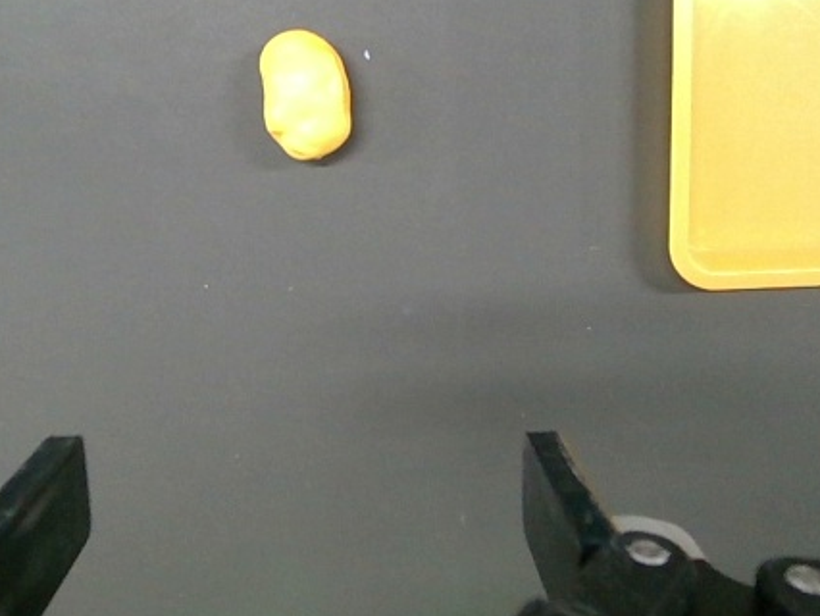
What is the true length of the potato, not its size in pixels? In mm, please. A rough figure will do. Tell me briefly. At full length, the potato measures close to 94 millimeters.
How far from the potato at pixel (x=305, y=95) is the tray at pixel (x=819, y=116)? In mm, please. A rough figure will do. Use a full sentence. The actual distance between the tray and the potato is close to 396 millimeters.
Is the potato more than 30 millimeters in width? yes
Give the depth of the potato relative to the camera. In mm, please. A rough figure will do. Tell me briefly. The camera depth at the potato is 527 millimeters.
